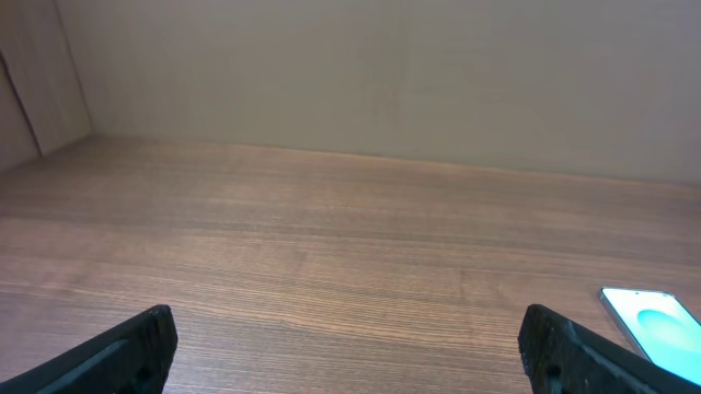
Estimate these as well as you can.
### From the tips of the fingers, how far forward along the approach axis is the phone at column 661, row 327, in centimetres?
Around 16.1 cm

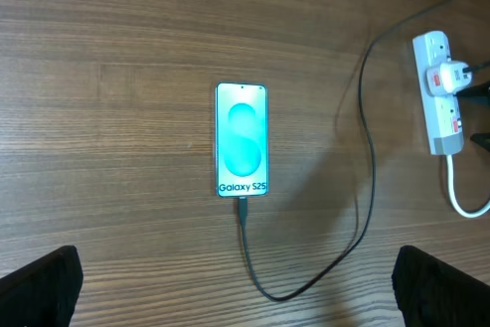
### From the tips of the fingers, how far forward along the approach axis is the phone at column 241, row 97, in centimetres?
Around 33.4 cm

